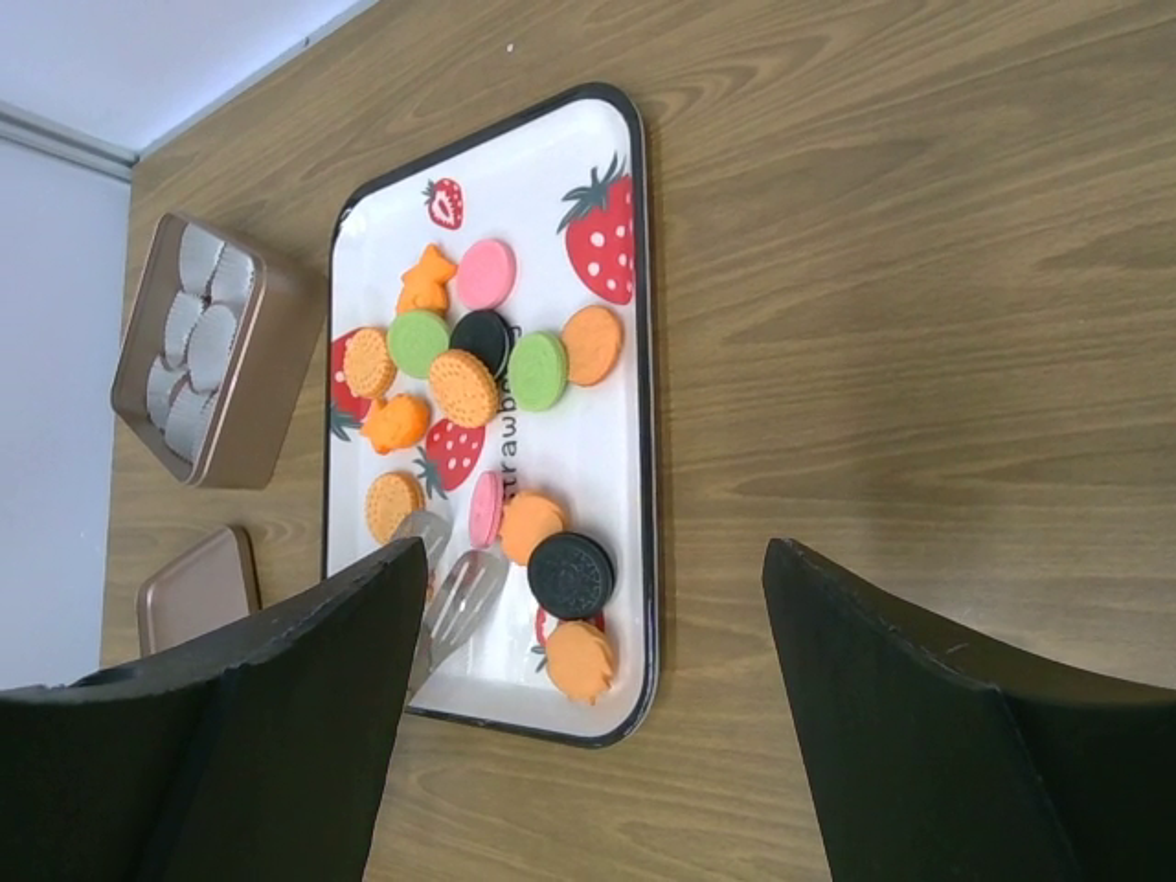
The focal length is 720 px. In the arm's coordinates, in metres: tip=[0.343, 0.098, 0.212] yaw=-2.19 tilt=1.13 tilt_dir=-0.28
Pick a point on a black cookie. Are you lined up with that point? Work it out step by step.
Black cookie: at (570, 570)
Going straight down, the gripper lands at: (859, 532)
Offset right in the image ~ -0.139 m
Offset up in the image ~ -0.017 m
Image right, in the arm's axes = (cos(yaw), sin(yaw)) = (cos(-2.19), sin(-2.19)) = (-0.580, -0.814)
Image up, in the arm's axes = (-sin(yaw), cos(yaw)) = (0.814, -0.580)
Move = offset right * image right + offset up * image up = -0.139 * (-0.580, -0.814) + (-0.017) * (0.814, -0.580) = (0.067, 0.123) m
Target = tip + move = (0.343, 0.098) + (0.067, 0.123) = (0.410, 0.221) m
Distance to move = sqrt(0.067**2 + 0.123**2) = 0.140 m
Lined up (within 0.02 m)? 0.140 >= 0.02, so no
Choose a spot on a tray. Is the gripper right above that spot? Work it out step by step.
Tray: at (585, 451)
Going straight down, the gripper lands at: (859, 532)
Offset right in the image ~ -0.142 m
Offset up in the image ~ 0.045 m
Image right, in the arm's axes = (cos(yaw), sin(yaw)) = (cos(-2.19), sin(-2.19)) = (-0.580, -0.814)
Image up, in the arm's axes = (-sin(yaw), cos(yaw)) = (0.814, -0.580)
Move = offset right * image right + offset up * image up = -0.142 * (-0.580, -0.814) + 0.045 * (0.814, -0.580) = (0.119, 0.089) m
Target = tip + move = (0.343, 0.098) + (0.119, 0.089) = (0.462, 0.187) m
Distance to move = sqrt(0.119**2 + 0.089**2) = 0.149 m
Lined up (within 0.02 m)? 0.149 >= 0.02, so no
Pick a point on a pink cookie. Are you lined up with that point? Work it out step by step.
Pink cookie: at (484, 280)
Going straight down, the gripper lands at: (859, 532)
Offset right in the image ~ -0.212 m
Offset up in the image ~ 0.156 m
Image right, in the arm's axes = (cos(yaw), sin(yaw)) = (cos(-2.19), sin(-2.19)) = (-0.580, -0.814)
Image up, in the arm's axes = (-sin(yaw), cos(yaw)) = (0.814, -0.580)
Move = offset right * image right + offset up * image up = -0.212 * (-0.580, -0.814) + 0.156 * (0.814, -0.580) = (0.250, 0.082) m
Target = tip + move = (0.343, 0.098) + (0.250, 0.082) = (0.593, 0.180) m
Distance to move = sqrt(0.250**2 + 0.082**2) = 0.263 m
Lined up (within 0.02 m)? 0.263 >= 0.02, so no
